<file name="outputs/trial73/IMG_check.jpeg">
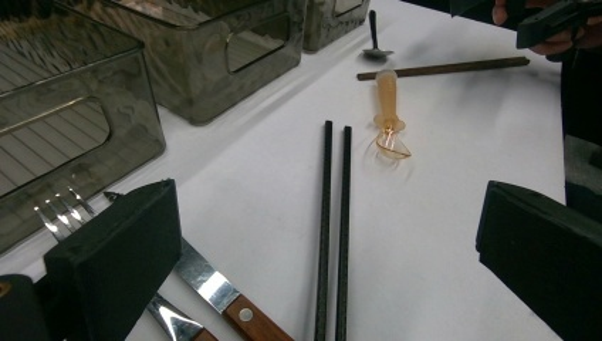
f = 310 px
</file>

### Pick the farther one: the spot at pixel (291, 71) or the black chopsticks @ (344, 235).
The spot at pixel (291, 71).

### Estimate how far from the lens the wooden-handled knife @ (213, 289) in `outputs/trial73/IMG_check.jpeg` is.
15.2 centimeters.

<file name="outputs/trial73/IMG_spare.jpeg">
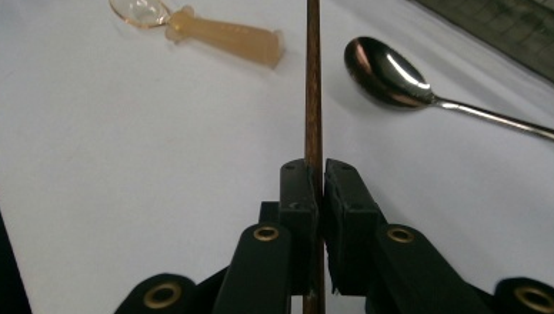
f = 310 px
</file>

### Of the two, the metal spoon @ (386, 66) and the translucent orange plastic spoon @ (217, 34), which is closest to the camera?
The metal spoon.

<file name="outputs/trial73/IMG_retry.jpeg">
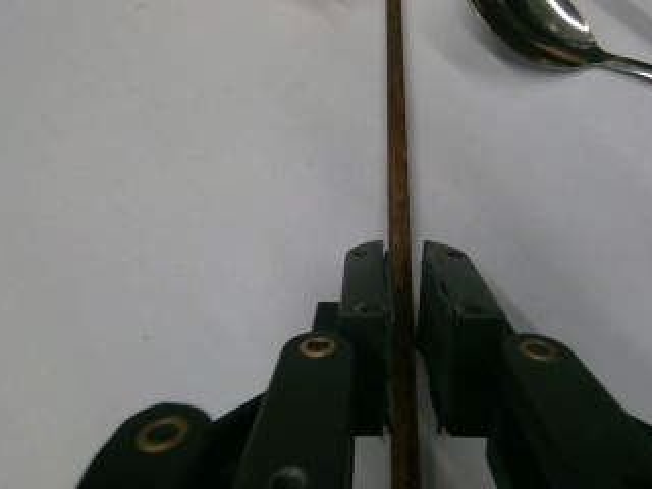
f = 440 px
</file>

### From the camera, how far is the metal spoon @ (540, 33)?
12.8 centimeters.

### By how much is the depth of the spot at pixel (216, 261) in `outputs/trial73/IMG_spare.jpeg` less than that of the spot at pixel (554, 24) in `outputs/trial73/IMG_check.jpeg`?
11.1 centimeters.

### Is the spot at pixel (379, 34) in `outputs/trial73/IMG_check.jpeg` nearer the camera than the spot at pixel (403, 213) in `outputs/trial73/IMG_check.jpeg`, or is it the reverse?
The spot at pixel (403, 213) in `outputs/trial73/IMG_check.jpeg`.

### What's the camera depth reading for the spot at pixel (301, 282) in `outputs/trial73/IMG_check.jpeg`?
16.5 centimeters.

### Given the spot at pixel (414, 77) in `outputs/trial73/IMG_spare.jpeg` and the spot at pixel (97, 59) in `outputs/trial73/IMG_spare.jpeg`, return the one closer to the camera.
The spot at pixel (414, 77) in `outputs/trial73/IMG_spare.jpeg`.

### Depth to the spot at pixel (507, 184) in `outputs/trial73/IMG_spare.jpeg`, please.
13.1 centimeters.

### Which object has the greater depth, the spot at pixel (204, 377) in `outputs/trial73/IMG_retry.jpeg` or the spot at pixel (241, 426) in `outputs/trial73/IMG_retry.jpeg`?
The spot at pixel (204, 377) in `outputs/trial73/IMG_retry.jpeg`.

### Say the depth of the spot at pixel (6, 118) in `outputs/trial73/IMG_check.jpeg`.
12.8 centimeters.

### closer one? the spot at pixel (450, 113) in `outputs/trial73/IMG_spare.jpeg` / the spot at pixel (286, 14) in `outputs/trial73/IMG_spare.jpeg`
The spot at pixel (450, 113) in `outputs/trial73/IMG_spare.jpeg`.

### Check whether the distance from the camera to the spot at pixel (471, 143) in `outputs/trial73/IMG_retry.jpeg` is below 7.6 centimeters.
No.

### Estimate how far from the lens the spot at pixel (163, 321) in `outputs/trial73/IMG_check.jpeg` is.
13.8 centimeters.

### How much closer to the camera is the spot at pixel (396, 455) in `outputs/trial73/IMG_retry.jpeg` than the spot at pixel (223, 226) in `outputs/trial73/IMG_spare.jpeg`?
6.0 centimeters.

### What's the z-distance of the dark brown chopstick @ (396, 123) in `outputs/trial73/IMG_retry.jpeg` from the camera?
13.2 centimeters.

